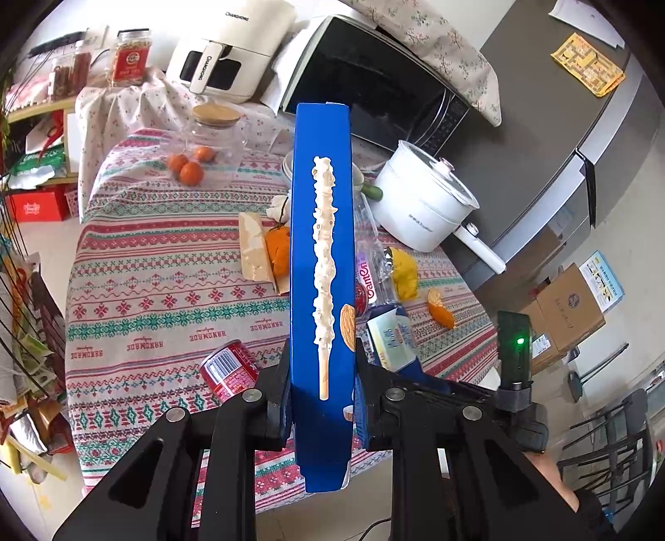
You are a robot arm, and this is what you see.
**Question:** How far does the camera sit from the point at 315,158?
**Answer:** ~3.7 inches

**Question:** Can you tell how far the point at 284,68 is from the camera?
**Answer:** ~15.9 inches

**Question:** For my depth test, please say which of the point at 162,172 and the point at 136,393 is the farther object.
**Answer:** the point at 162,172

**Question:** How far is the point at 136,393 located from the point at 112,338?
**Answer:** ~2.5 inches

**Question:** Range to the point at 453,353?
**Answer:** ~16.0 inches

**Question:** Tell me how far into the scene the point at 308,140 sits, measured from the camera.
**Answer:** ~3.7 inches

**Question:** Estimate depth: the point at 112,338.
**Answer:** ~7.4 inches

